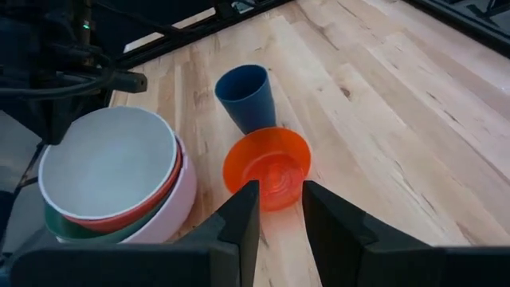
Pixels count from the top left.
Suppose the green bowl seen at (69, 231) and a cup placed at the exact middle of the image trade positions. Which way does the green bowl seen at (69, 231) travel, left or right?
[a] right
[b] left
a
For a grab at the centre of this view, which way would the grab be too far relative to the green bowl seen at (69, 231), right or left?
[a] left
[b] right
b
